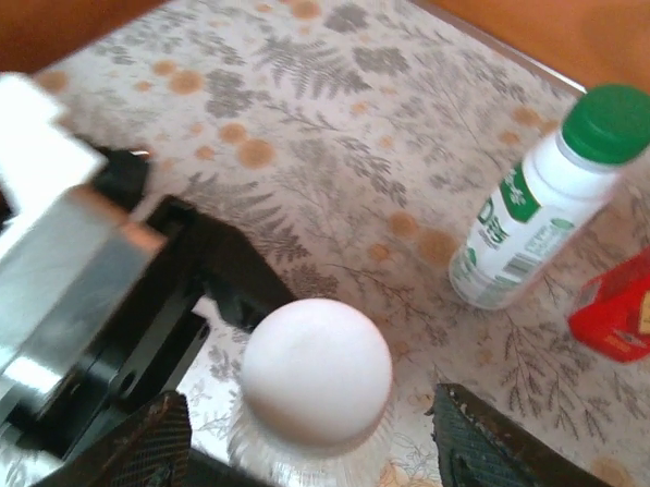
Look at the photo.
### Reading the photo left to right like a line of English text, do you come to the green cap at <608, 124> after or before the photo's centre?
after

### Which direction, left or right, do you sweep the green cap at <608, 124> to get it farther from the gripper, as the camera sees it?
right

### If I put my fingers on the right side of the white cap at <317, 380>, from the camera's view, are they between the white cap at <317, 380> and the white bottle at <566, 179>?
yes

